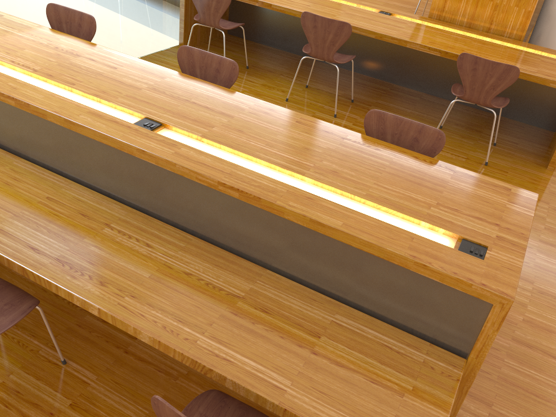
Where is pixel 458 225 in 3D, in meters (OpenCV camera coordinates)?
(0.67, 0.06, 2.04)

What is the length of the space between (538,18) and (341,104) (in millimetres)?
1895

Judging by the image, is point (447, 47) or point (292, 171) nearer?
point (292, 171)

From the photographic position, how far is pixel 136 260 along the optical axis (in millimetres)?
2129

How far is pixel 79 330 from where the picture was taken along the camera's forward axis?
8.47 ft

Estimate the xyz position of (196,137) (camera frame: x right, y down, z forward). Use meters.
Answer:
(-0.35, -0.30, 2.36)

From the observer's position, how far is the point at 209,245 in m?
2.26

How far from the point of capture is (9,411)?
7.25 ft

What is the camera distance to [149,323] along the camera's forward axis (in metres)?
1.88

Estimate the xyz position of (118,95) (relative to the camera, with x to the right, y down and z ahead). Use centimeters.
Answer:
(-75, -53, 258)

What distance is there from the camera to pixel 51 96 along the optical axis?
2483 millimetres

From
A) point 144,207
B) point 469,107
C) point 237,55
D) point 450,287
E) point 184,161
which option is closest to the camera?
point 450,287

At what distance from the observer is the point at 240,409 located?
1927 mm

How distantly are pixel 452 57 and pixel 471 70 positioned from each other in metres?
0.30

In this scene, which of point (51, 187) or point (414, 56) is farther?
point (414, 56)

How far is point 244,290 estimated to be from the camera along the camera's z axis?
2.07m

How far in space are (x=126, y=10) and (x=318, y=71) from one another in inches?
65.9

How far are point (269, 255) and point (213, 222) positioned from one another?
0.27 metres

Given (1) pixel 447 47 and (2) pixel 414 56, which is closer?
(1) pixel 447 47

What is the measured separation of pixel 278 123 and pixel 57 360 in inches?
56.8

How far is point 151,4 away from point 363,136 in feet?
8.93

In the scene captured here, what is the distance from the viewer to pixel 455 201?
218 cm

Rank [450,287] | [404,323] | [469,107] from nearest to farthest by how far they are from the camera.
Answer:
[450,287] < [404,323] < [469,107]
